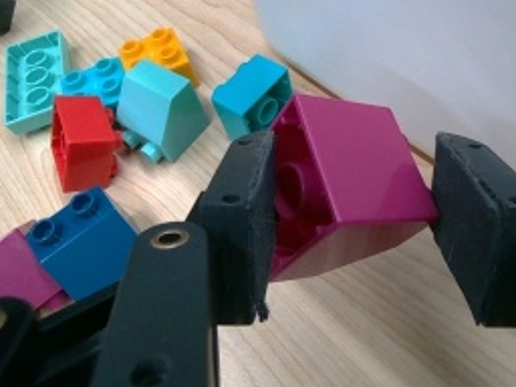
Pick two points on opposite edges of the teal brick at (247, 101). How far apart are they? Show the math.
True size: about 3.8 cm
Endpoints: (223, 124), (285, 67)
Size in pixels = sqrt((285 - 223)^2 + (124 - 67)^2) = 84 px
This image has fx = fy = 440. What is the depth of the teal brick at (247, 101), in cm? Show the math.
Distance = focal length * true size / size in pixels = 440 * 3.8 / 84 = 19.9 cm
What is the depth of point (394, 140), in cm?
10.9
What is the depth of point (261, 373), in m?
0.155
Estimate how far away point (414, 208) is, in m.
0.096
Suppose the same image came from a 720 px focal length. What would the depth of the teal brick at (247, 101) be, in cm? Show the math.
Distance = focal length * true size / size in pixels = 720 * 3.8 / 84 = 32.6 cm
